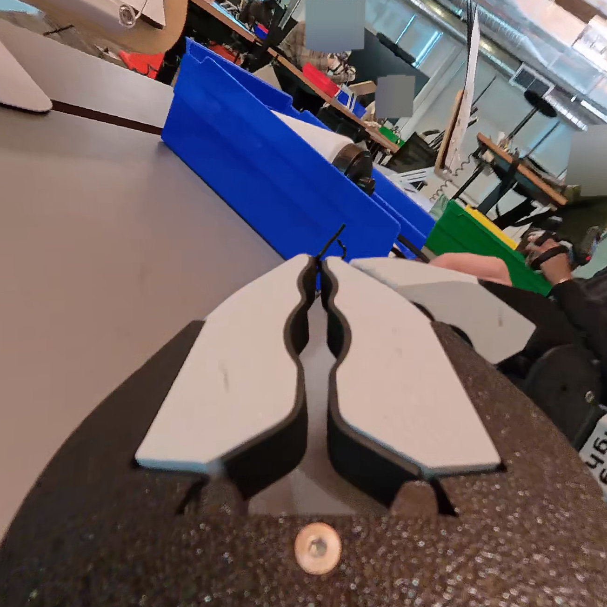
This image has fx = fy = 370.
hey which is further back, point (185,334) or point (505,306)
Use a full sentence.
Answer:
Measured from the camera, the farther of point (185,334) and point (505,306) is point (505,306).
How much distance separates the camera from point (56,44), in centimeters? Use a full sentence.
Answer:
Looking through the camera, point (56,44) is about 43.6 centimeters away.
Point (308,166) vs point (109,388), which is nearer the lens? Use a full sentence.
Answer:
Checking point (308,166) against point (109,388), the one with less depth is point (109,388).
Work out whether point (150,405) or point (340,335) is the more distant one. Use a full sentence.
Answer:
Between point (150,405) and point (340,335), the object deeper in the scene is point (340,335).
